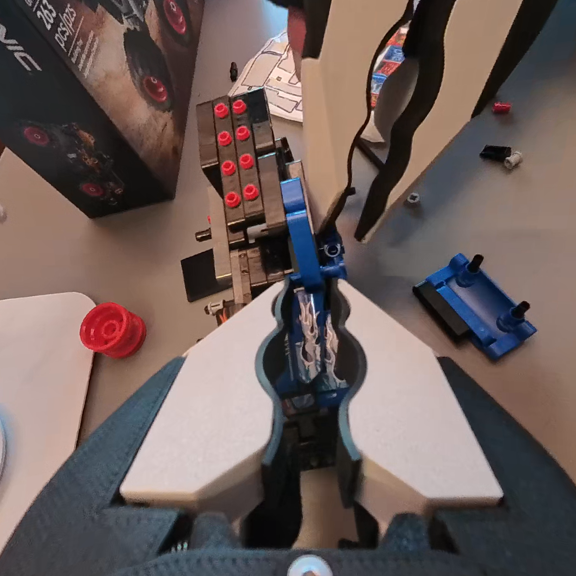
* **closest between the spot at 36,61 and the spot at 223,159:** The spot at 223,159.
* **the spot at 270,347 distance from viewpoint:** 0.10m.
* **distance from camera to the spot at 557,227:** 0.20m.
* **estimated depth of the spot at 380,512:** 0.07m.
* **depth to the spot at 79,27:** 0.22m.
